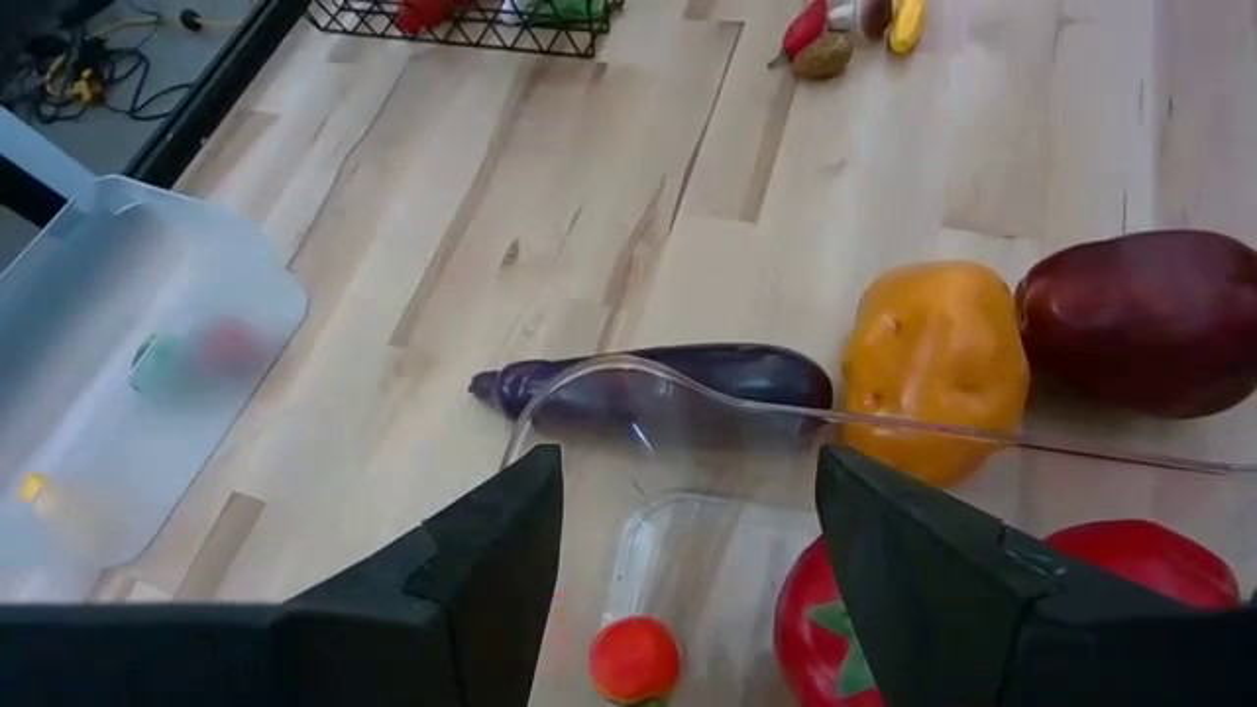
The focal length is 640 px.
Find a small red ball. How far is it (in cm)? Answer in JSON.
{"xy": [637, 658], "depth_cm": 22.3}
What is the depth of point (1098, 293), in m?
0.225
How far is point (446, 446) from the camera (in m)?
0.309
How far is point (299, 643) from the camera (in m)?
0.038
